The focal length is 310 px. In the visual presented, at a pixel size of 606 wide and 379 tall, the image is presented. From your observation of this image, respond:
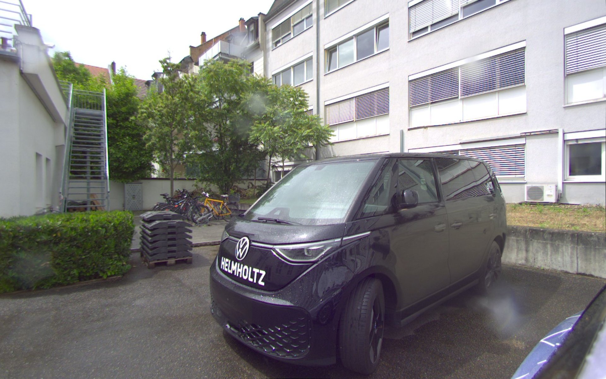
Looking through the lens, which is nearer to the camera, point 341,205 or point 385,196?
point 341,205

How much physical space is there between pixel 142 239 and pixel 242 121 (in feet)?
30.2

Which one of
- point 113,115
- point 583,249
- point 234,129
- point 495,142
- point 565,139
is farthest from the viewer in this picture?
point 113,115

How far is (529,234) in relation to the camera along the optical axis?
5.62 metres

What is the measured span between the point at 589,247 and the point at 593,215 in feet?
8.95

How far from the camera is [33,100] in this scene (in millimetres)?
7360

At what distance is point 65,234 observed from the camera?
481 cm

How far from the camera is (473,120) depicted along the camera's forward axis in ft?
37.6

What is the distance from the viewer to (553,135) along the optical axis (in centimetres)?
969

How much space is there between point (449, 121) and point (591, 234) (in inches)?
319

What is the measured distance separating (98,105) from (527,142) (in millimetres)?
18942

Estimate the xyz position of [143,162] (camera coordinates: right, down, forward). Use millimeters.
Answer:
(-8481, -1204, 17078)

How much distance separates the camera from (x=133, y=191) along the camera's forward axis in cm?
1658

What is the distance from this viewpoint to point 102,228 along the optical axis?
5179mm

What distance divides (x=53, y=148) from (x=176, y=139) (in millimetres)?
4274

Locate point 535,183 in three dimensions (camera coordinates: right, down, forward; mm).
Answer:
(7373, -74, 9752)

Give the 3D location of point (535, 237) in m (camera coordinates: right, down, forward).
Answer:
(4.20, 0.89, 5.56)

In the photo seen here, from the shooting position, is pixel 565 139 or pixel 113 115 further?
pixel 113 115

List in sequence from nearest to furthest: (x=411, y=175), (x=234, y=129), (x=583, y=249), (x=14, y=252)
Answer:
(x=411, y=175)
(x=14, y=252)
(x=583, y=249)
(x=234, y=129)

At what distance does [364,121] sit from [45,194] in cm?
1290

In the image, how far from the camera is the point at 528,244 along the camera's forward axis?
222 inches

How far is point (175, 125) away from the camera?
1399cm

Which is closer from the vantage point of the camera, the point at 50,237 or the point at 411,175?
the point at 411,175
